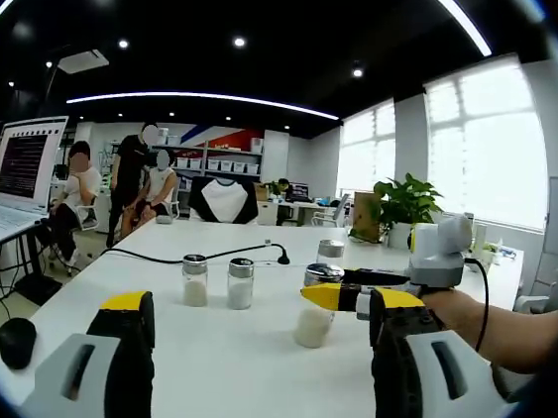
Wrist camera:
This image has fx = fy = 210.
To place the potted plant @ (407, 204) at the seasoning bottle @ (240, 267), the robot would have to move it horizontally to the left in the image.
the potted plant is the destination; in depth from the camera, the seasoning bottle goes farther
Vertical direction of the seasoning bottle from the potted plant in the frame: down
